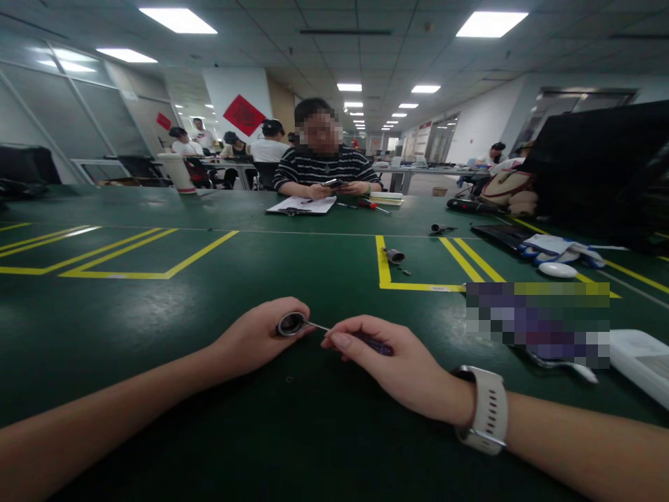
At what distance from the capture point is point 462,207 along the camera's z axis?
0.800 meters

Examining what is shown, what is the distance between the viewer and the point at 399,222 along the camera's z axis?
27.13 inches

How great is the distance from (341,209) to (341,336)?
0.692 metres

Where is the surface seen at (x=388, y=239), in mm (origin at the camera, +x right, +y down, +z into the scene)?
(153, -42, 592)

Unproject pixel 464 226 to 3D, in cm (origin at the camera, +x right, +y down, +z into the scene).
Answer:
(41.3, -10.1, 65.1)

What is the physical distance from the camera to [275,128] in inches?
88.30

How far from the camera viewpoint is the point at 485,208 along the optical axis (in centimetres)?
75.8

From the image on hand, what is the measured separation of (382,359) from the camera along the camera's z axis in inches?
6.87

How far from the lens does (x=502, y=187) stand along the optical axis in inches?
31.56

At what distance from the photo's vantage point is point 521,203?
28.11 inches

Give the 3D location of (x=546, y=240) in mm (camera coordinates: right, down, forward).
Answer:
(494, -31, 465)

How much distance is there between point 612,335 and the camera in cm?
22.9

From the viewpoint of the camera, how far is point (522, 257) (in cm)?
45.6
